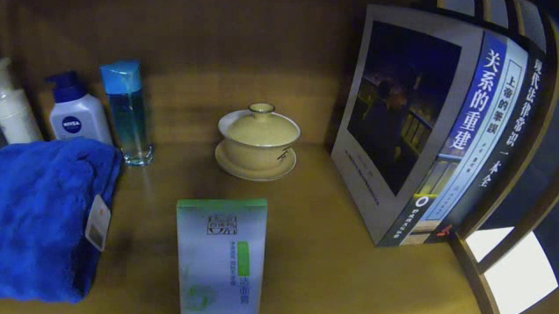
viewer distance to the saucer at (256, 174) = 12.3 in.
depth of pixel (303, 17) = 12.0 in.
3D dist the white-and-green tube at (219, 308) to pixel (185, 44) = 12.1 in.
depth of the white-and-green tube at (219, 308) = 3.9 in.
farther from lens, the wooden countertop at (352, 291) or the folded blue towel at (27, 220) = The wooden countertop.
